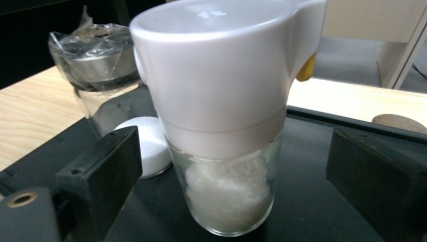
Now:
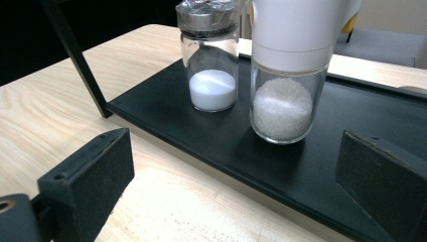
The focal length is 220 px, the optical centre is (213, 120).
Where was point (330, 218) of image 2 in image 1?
out of view
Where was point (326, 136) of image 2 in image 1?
[295, 210]
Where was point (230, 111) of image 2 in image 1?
[165, 175]
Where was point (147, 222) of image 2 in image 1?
out of view
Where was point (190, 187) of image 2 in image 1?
out of view
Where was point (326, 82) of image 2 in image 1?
[292, 118]
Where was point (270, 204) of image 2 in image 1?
out of view
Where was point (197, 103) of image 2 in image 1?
hidden
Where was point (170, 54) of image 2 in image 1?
hidden
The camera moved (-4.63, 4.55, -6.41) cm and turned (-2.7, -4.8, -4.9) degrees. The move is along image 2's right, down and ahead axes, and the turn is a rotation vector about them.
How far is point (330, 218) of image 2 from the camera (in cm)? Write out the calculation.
In image 1: out of view, so can't triangulate
Depth by eye ≈ 15.1 cm
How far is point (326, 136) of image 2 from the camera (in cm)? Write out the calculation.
In image 1: (295, 210)
Lens distortion: small
Without the rotation = (295, 210) rotated by (2.7, 4.8, 4.9) degrees = (307, 208)
Disparity in y = 208 - 136 = 72 px
Pixels from centre = 208 - 120 = 88 px
Depth = (focal length × move down - pixels from centre × move ahead) / disparity = (220 × 4.55 - 88 × (-6.41)) / 72 = (1001 - (-564.08)) / 72 = 1565.08 / 72 = 21.7 cm
